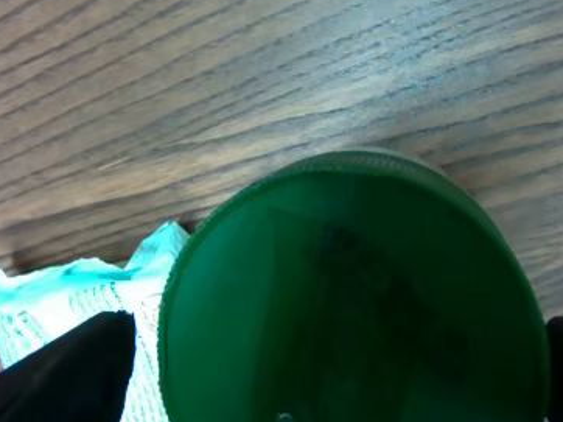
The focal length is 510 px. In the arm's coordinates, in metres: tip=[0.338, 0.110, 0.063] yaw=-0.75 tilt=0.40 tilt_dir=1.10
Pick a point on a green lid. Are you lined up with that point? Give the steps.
Green lid: at (350, 284)
Spot straight below the gripper: (336, 340)
Offset right in the picture: about 0.004 m
Offset up in the picture: about 0.015 m
Picture right, in the arm's axes = (cos(yaw), sin(yaw)) = (cos(-0.75), sin(-0.75)) = (0.732, -0.682)
Picture up, in the arm's axes = (-sin(yaw), cos(yaw)) = (0.682, 0.732)
Move = offset right * picture right + offset up * picture up = 0.004 * (0.732, -0.682) + 0.015 * (0.682, 0.732) = (0.013, 0.008) m
Goal = tip + move = (0.338, 0.110) + (0.013, 0.008) = (0.351, 0.118) m
Length of the move = sqrt(0.013^2 + 0.008^2) = 0.015 m
Lined up (within 0.02 m)? 0.015 < 0.02, so yes
